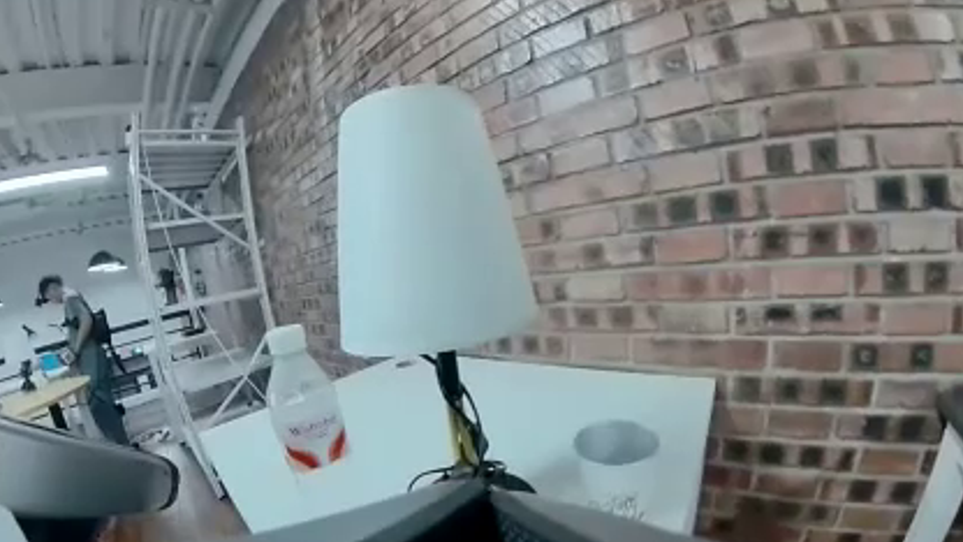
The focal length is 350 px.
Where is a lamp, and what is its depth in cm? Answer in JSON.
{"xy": [420, 225], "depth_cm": 20.7}
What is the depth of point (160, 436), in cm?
239.8
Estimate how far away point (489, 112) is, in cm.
69.2
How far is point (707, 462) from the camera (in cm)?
55.7
